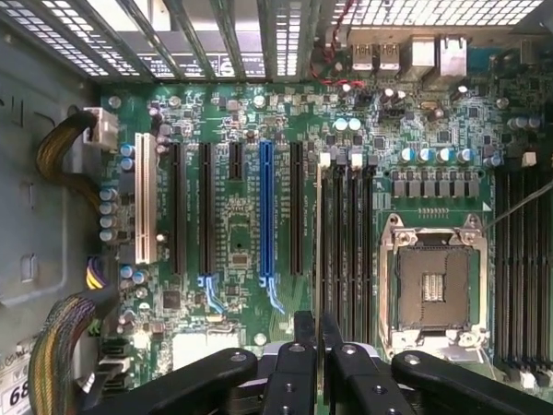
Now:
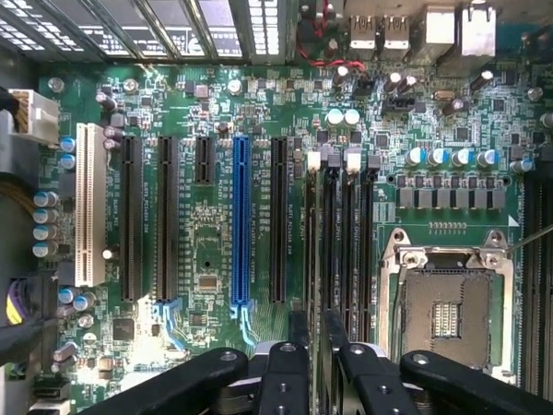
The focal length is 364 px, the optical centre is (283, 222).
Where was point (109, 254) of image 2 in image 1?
[161, 238]
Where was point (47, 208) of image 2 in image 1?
[110, 202]
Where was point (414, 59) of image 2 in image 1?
[403, 77]
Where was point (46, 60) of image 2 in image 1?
[106, 82]
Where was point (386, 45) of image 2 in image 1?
[381, 67]
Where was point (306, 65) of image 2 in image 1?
[317, 83]
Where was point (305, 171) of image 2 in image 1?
[317, 168]
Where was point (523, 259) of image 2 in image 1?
[495, 237]
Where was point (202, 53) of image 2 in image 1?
[232, 74]
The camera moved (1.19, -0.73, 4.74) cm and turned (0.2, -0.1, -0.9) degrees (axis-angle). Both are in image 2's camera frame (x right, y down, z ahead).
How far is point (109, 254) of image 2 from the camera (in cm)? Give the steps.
In image 1: (161, 238)
Lens distortion: small
Without the rotation = (161, 238) rotated by (-0.2, 0.1, 0.9) degrees = (161, 237)
Parallax in x = 161 - 109 = 52 px
Pixels from centre = 161 - 283 = -122 px
Depth = (focal length * move right - pixels from centre * move ahead) / parallax = (364 * 1.19 - (-122) * 4.74) / 52 = (433.16 - (-578.28)) / 52 = 1011.44 / 52 = 19.5 cm
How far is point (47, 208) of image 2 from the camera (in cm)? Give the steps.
In image 1: (110, 202)
Lens distortion: small
Without the rotation = (110, 202) rotated by (-0.2, 0.1, 0.9) degrees = (111, 201)
Parallax in x = 111 - 47 = 64 px
Pixels from centre = 111 - 283 = -172 px
Depth = (focal length * move right - pixels from centre * move ahead) / parallax = (364 * 1.19 - (-172) * 4.74) / 64 = (433.16 - (-815.28)) / 64 = 1248.44 / 64 = 19.5 cm
